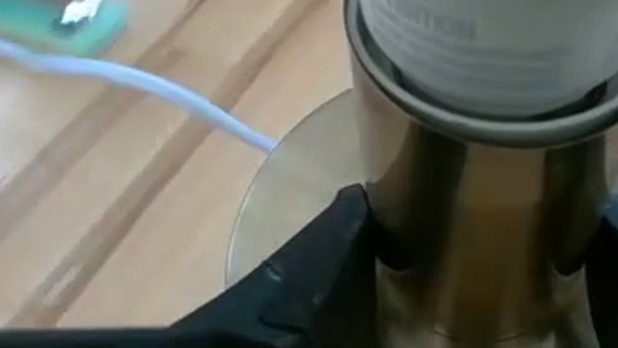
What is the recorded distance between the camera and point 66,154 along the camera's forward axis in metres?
0.266

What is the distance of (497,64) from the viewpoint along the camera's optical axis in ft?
0.194

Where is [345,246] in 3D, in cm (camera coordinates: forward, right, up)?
(8.3, 0.5, -1.0)

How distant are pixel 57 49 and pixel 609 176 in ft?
0.912

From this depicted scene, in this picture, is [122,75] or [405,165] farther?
[122,75]

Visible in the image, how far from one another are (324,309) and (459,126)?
2.6 centimetres

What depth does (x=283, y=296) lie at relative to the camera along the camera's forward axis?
0.071 m

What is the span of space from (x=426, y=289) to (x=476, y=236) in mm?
18

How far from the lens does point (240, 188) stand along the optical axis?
245 mm

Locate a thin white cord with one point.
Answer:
[143, 81]

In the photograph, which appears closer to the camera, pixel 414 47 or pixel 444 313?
pixel 414 47

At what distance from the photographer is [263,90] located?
0.900ft

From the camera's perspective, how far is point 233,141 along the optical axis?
0.851ft

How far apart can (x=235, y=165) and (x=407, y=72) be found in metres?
0.189

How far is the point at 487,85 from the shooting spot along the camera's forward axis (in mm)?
62

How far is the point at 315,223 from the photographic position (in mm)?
92

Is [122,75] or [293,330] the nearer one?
[293,330]

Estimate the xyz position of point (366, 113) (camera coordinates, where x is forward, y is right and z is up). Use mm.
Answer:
(78, 7, 8)
